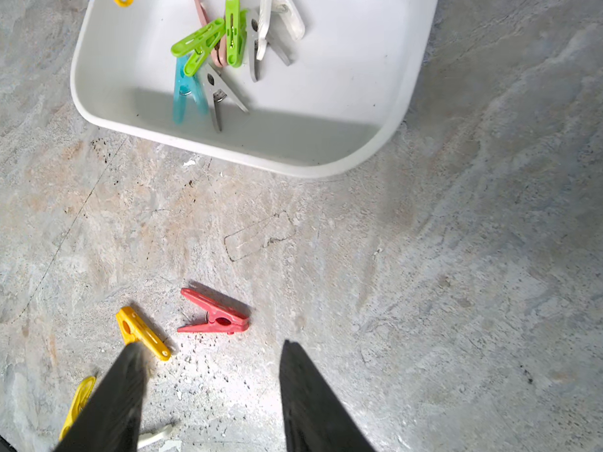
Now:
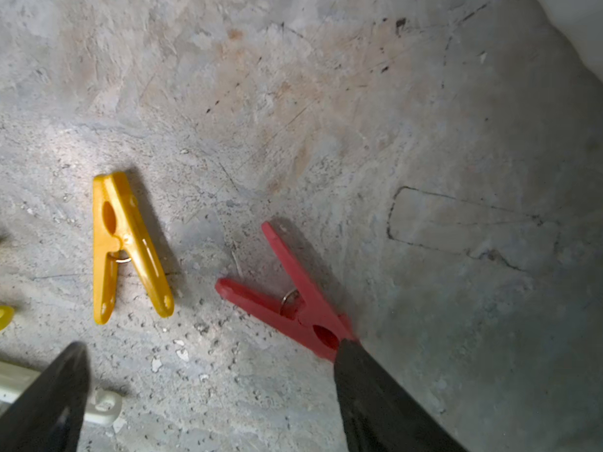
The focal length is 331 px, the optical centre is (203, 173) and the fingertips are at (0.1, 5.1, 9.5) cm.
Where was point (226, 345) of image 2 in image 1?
[201, 360]
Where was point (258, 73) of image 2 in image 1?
[156, 232]
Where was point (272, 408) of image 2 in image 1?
[236, 381]
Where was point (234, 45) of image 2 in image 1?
[144, 228]
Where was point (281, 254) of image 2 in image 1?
[194, 300]
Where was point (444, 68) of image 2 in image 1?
[211, 186]
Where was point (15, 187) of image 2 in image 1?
[94, 343]
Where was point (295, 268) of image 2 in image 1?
[203, 302]
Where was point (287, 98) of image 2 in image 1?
[170, 234]
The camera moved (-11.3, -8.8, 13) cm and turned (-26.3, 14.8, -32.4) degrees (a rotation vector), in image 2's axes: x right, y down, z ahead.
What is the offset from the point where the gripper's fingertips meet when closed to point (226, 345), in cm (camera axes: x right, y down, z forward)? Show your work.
In image 1: (201, 360)
Lens distortion: small
Without the rotation = (201, 360) rotated by (26.3, -14.8, 32.4) degrees = (67, 153)
Shift in y = 153 - 345 = -192 px
Pixels from centre = 153 - 173 = -20 px
Depth = (focal length * move down - pixels from centre * move ahead) / shift = (331 * (-8.8) - (-20) * 13) / (-192) = (-2912.8 - (-260)) / (-192) = -2652.8 / (-192) = 13.8 cm
Right of the camera ≈ 1.0 cm
Down from the camera ≈ 6.7 cm
From the fingertips = (right, down, depth) - fingertips = (1.0, 6.7, 13.8) - (0.1, 5.1, 9.5) = (0.9, 1.6, 4.3) cm
Between the fingers? no
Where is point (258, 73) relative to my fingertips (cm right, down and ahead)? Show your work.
In image 1: (156, 232)
Lens distortion: small
Without the rotation = (156, 232) rotated by (26.3, -14.8, 32.4) degrees = (80, 17)
Shift in x = 80 - 258 = -178 px
Pixels from centre = 80 - 203 = -123 px
Depth = (focal length * move right - pixels from centre * move ahead) / shift = (331 * (-11.3) - (-123) * 13) / (-178) = (-3740.3 - (-1599)) / (-178) = -2141.3 / (-178) = 12.0 cm
Right of the camera ≈ 2.0 cm
Down from the camera ≈ -3.4 cm
From the fingertips = (right, down, depth) - fingertips = (2.0, -3.4, 12.0) - (0.1, 5.1, 9.5) = (1.9, -8.5, 2.5) cm
Between the fingers? no
